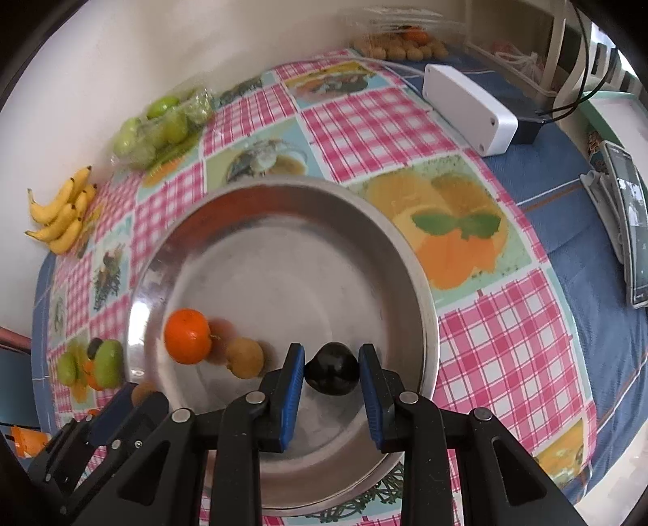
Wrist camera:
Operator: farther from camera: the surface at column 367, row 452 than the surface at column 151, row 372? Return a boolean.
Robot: false
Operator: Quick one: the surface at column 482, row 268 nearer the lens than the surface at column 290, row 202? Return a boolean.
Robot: true
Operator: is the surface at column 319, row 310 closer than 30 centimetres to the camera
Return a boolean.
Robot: true
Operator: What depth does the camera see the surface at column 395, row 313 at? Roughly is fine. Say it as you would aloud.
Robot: fourteen centimetres
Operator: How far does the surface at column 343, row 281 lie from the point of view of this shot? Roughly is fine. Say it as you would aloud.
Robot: sixteen centimetres
